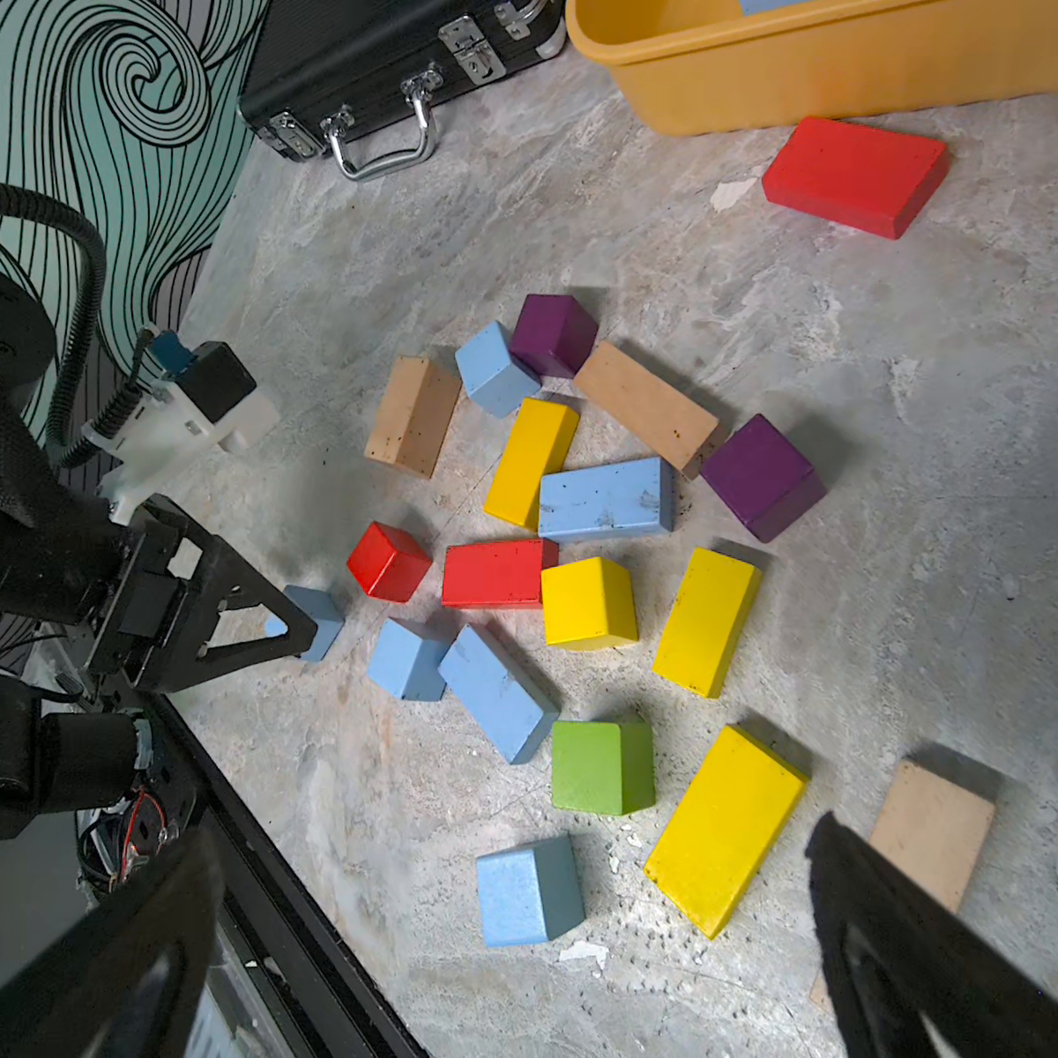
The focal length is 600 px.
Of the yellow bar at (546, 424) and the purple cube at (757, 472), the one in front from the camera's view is the purple cube.
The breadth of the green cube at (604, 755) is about four centimetres.
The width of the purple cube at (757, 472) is four centimetres.
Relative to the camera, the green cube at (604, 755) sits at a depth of twenty-two centimetres.
